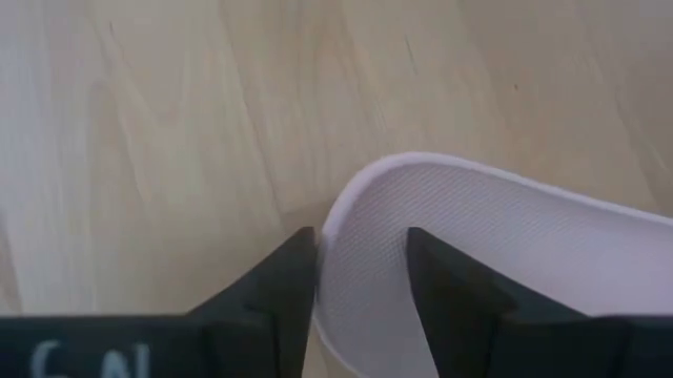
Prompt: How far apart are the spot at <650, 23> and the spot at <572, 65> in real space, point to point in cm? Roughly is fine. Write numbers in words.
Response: Three centimetres

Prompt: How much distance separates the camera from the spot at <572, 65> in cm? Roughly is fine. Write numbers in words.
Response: Thirteen centimetres

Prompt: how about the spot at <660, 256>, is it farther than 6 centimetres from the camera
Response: Yes

